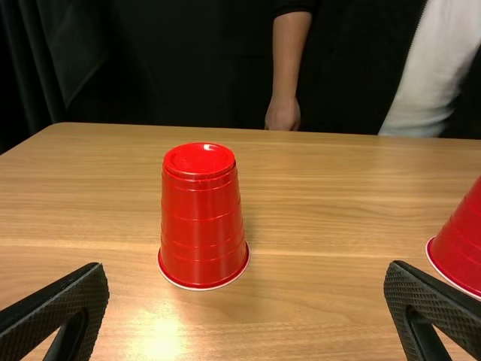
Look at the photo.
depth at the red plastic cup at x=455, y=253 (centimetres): 28.5
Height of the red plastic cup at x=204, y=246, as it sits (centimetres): 11.5
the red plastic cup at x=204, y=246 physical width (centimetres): 7.0
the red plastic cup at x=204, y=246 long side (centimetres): 13.4
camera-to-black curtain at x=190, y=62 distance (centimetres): 67.4
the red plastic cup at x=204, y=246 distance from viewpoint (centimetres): 25.1
